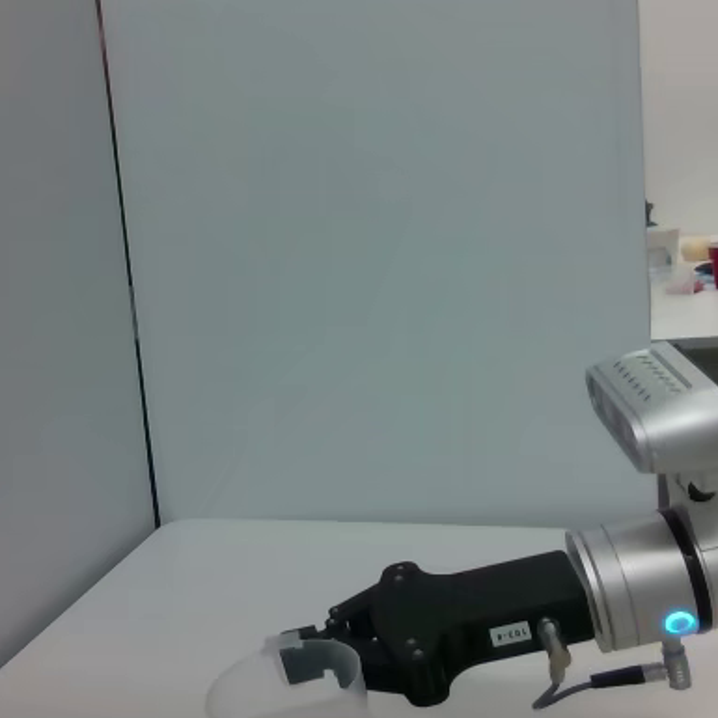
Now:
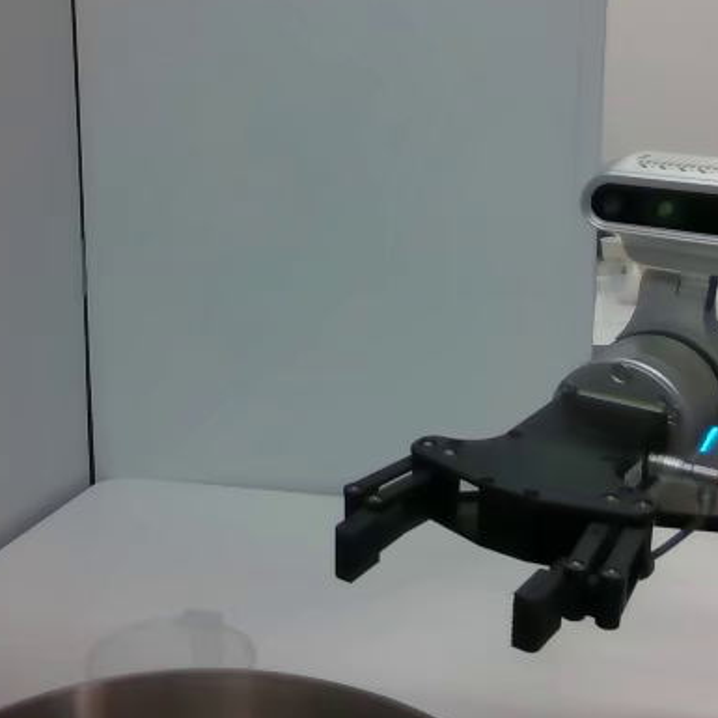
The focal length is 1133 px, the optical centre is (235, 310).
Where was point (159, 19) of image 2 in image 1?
[193, 63]
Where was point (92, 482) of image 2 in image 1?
[157, 521]
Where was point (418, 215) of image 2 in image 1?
[465, 239]
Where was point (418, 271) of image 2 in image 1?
[468, 294]
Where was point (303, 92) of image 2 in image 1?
[341, 124]
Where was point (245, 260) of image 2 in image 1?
[294, 294]
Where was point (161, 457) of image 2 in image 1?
[223, 494]
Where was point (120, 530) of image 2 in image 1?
[188, 572]
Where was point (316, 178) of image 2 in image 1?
[359, 208]
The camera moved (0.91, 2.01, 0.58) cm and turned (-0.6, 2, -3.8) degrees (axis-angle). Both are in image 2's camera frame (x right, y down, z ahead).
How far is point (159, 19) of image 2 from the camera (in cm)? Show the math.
Same point in image 1: (193, 63)
Lens distortion: small
With the camera's turn undone = (193, 63) rotated by (0.6, -2, 3.8) degrees = (170, 47)
Disparity in y = 47 - 19 = 28 px
Pixels from centre = 47 - 310 = -263 px
Depth = (focal length · move down - pixels from centre · move ahead) / disparity = (1133 · 2.01 - (-263) · 0.58) / 28 = (2277.33 - (-152.54)) / 28 = 2429.87 / 28 = 86.8 cm
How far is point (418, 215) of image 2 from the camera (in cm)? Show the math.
Same point in image 1: (465, 239)
Lens distortion: small
With the camera's turn undone = (465, 239) rotated by (0.6, -2, 3.8) degrees = (429, 242)
Disparity in y = 242 - 215 = 27 px
Pixels from centre = 242 - 310 = -68 px
Depth = (focal length · move down - pixels from centre · move ahead) / disparity = (1133 · 2.01 - (-68) · 0.58) / 27 = (2277.33 - (-39.44)) / 27 = 2316.77 / 27 = 85.8 cm
